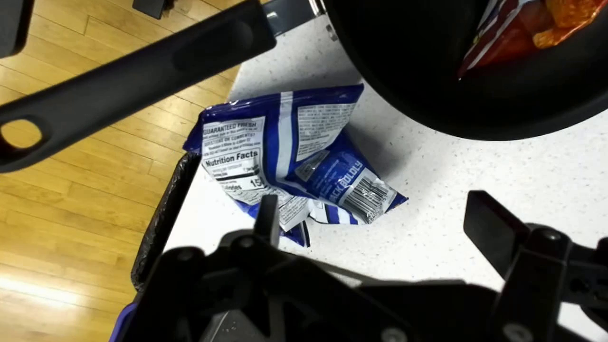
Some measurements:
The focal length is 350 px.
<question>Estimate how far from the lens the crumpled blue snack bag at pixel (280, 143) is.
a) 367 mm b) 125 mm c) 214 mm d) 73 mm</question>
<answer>c</answer>
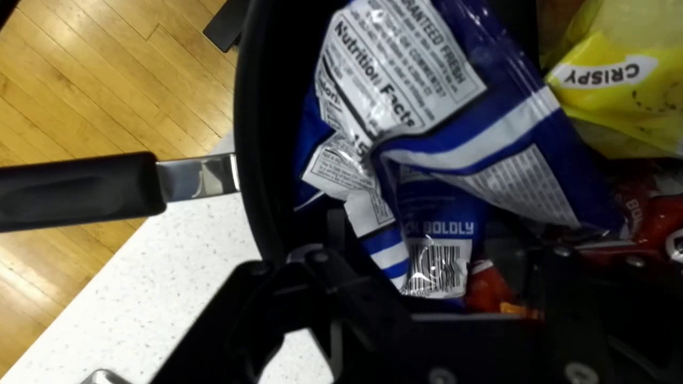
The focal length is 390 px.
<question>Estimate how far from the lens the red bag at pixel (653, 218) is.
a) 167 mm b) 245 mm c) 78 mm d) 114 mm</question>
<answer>a</answer>
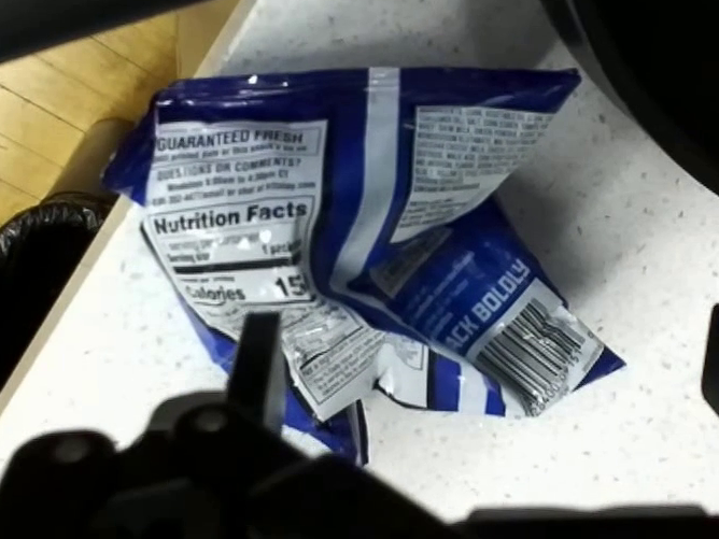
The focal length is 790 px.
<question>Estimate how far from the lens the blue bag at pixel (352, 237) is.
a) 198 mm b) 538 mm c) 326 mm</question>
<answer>a</answer>
